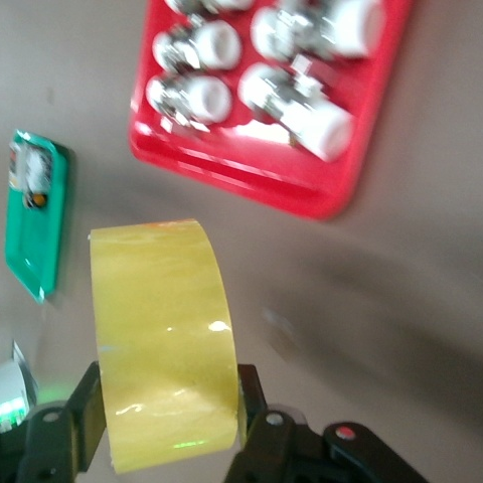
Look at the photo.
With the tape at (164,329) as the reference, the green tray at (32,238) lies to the left in the picture.
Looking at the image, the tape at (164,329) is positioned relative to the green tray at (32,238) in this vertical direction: down.
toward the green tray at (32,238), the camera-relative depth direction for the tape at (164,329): farther
